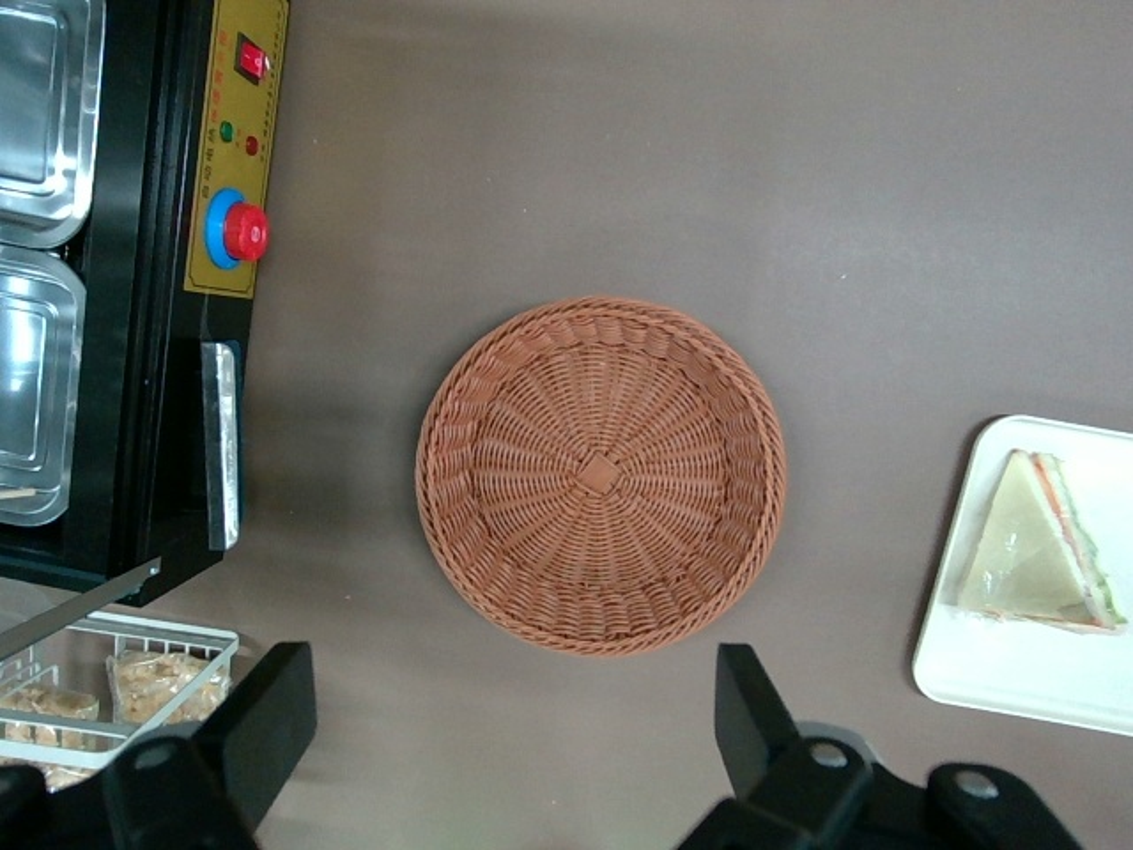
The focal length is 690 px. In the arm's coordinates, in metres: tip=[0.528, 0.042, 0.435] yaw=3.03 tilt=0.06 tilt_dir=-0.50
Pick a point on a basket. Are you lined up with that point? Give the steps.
Basket: at (601, 477)
Going straight down, the gripper lands at: (581, 424)
Offset right in the picture ≈ 0.016 m
Offset up in the picture ≈ -0.044 m
Picture right, in the arm's axes = (cos(yaw), sin(yaw)) = (cos(3.03), sin(3.03)) = (-0.994, 0.111)
Picture up, in the arm's axes = (-sin(yaw), cos(yaw)) = (-0.111, -0.994)
Move = offset right × picture right + offset up × picture up = 0.016 × (-0.994, 0.111) + (-0.044) × (-0.111, -0.994) = (-0.011, 0.046) m
Target = tip + move = (0.528, 0.042) + (-0.011, 0.046) = (0.517, 0.088) m
Length of the move = √((-0.011)² + 0.046²) = 0.047 m
Lined up (within 0.02 m)? 0.047 ≥ 0.02, so no
